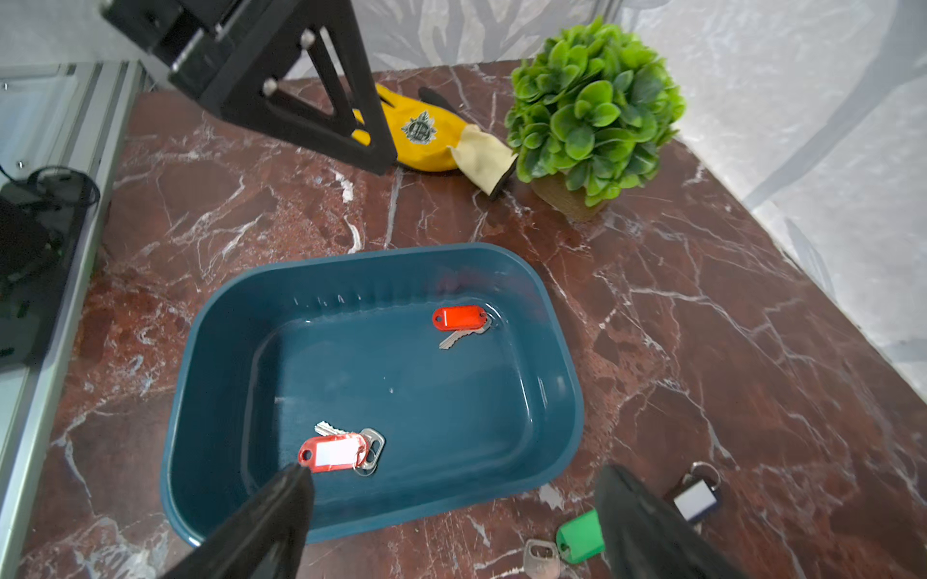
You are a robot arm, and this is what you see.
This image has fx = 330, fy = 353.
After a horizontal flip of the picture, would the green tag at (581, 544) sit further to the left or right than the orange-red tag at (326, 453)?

left

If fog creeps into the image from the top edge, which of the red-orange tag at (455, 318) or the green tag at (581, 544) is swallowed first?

the red-orange tag

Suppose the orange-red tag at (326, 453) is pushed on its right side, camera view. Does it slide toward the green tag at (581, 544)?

no

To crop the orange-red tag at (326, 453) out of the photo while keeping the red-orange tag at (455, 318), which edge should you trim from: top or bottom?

bottom

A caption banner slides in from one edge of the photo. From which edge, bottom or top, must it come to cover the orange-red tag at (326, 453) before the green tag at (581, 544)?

top

